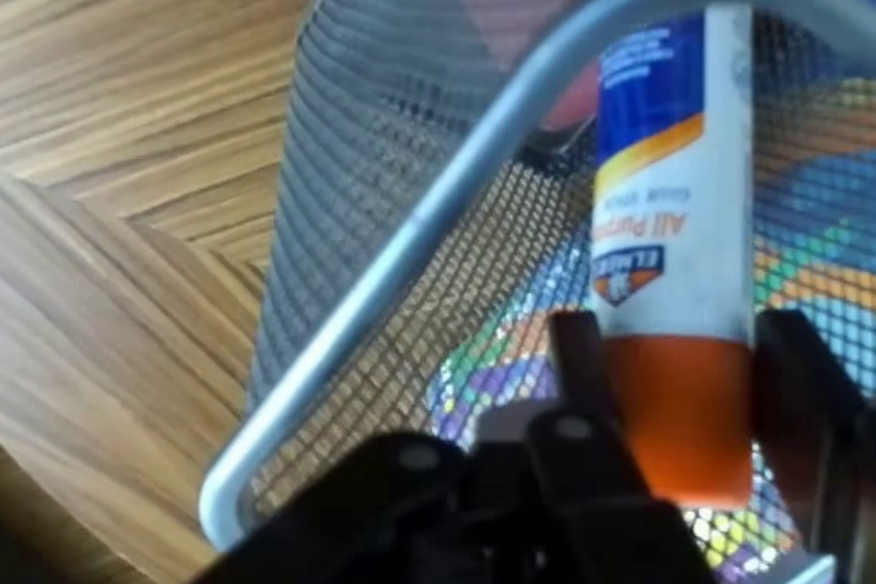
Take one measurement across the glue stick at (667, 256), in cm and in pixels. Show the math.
True size ≈ 2.6 cm
Endpoints: (590, 256), (752, 257)
Size in the image = √((752 − 590)² + (257 − 256)²) = 162 px
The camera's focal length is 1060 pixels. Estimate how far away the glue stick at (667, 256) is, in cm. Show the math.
Distance from the camera = focal length × true size ÷ size in the image = 1060 × 2.6 ÷ 162 = 17.0 cm
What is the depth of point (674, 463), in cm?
15.7
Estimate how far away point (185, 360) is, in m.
0.272
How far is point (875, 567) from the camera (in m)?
0.119
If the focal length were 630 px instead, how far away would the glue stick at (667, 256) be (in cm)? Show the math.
Distance from the camera = focal length × true size ÷ size in the image = 630 × 2.6 ÷ 162 = 10.1 cm
